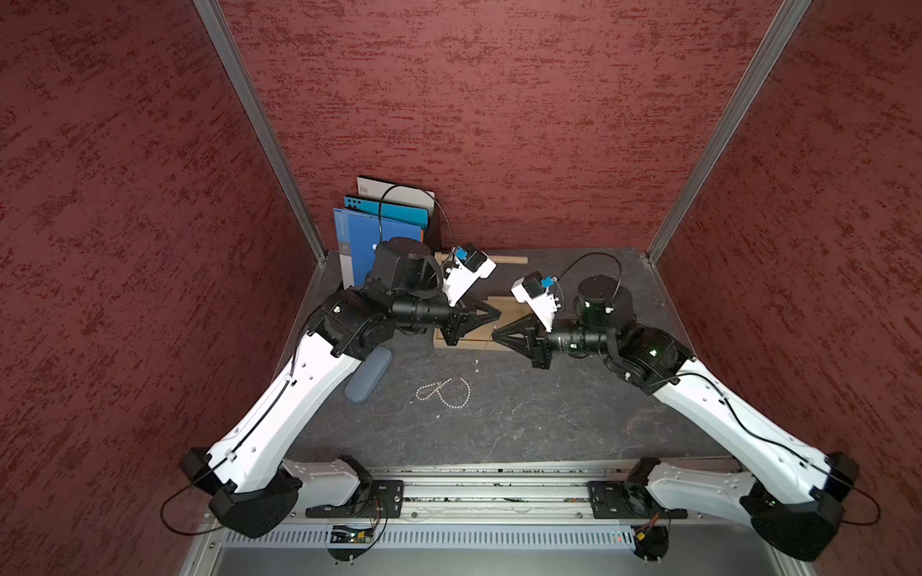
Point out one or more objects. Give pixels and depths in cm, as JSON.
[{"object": "pearl necklace", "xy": [455, 393], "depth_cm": 91.2}]
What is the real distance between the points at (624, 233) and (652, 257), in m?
0.15
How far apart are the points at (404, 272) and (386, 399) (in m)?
0.56
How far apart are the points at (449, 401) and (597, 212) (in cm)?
75.3
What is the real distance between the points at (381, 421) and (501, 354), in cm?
36.0
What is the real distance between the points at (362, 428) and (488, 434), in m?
0.31
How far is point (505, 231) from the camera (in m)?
1.20
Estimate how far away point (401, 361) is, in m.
0.97
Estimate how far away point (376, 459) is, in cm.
81.0
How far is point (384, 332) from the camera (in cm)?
44.6
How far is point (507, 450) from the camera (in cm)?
82.6
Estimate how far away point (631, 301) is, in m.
0.49
